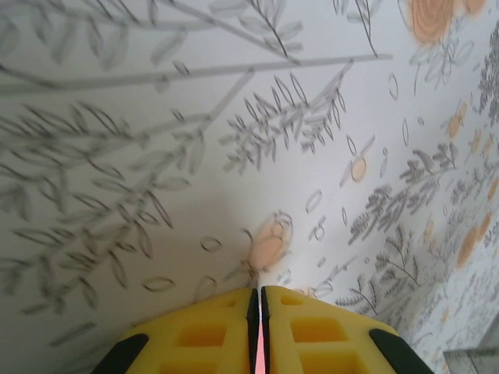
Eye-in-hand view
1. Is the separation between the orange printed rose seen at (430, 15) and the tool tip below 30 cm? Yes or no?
Yes.
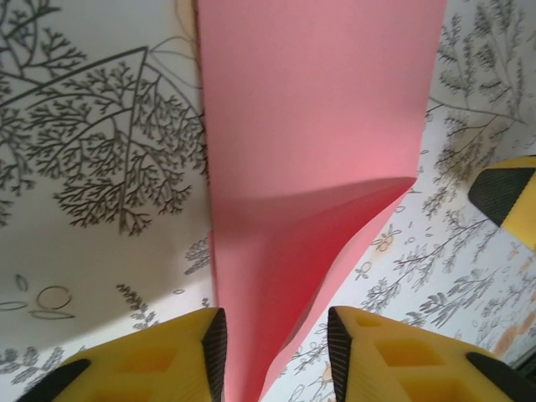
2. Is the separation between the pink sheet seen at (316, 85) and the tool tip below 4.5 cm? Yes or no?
No.
